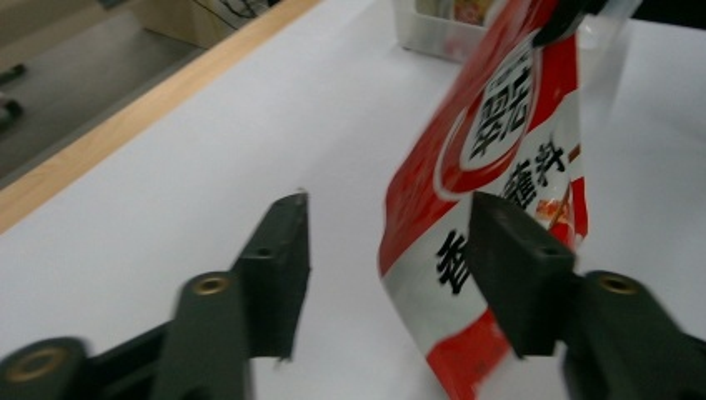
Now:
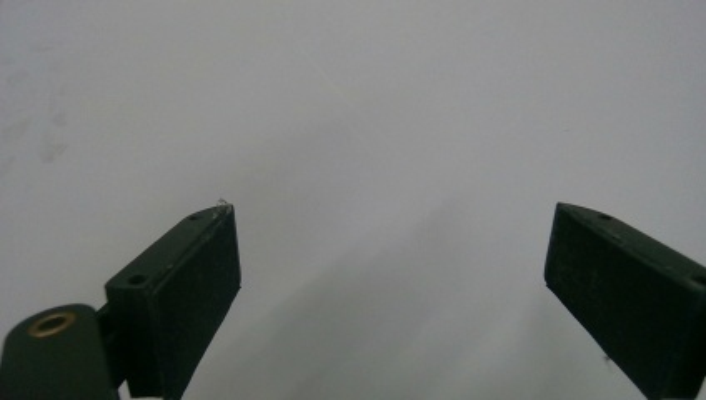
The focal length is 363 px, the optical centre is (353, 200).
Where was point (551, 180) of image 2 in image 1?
out of view
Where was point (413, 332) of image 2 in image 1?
out of view
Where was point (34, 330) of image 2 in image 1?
on the gripper
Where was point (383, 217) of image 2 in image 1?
out of view
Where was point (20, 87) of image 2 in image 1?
out of view
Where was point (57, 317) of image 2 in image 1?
on the gripper
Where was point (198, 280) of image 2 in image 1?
on the gripper
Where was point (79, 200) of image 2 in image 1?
out of view
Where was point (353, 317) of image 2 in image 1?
out of view
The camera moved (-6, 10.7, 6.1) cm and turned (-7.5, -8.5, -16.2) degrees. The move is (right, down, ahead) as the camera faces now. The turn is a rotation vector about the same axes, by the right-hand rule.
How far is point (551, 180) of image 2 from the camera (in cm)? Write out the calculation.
Same point in image 1: out of view, so can't triangulate
Depth by eye ≈ 15.8 cm
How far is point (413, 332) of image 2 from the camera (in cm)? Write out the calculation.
Same point in image 1: out of view, so can't triangulate
Depth by eye ≈ 12.8 cm
